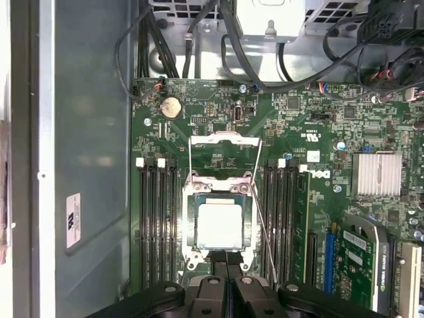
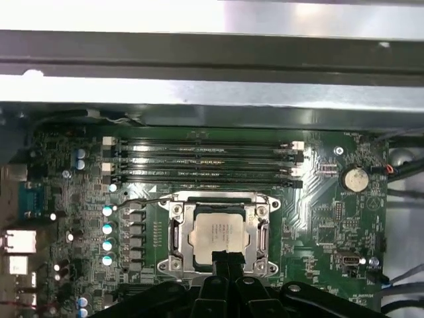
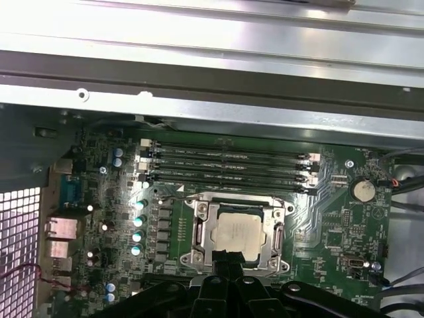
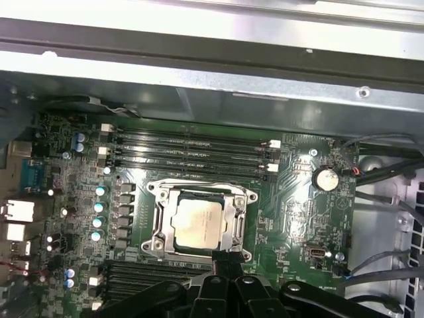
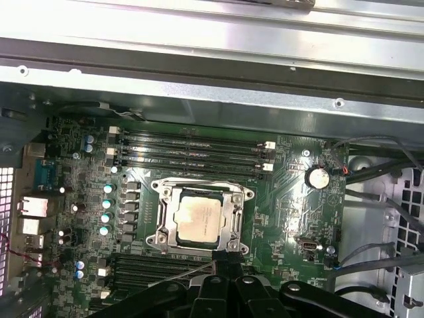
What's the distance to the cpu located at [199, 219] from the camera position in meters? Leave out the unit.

0.259

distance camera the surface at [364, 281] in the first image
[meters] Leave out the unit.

0.214

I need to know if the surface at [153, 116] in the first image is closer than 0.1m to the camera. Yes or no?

no

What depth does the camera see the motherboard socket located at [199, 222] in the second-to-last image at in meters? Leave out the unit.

0.240

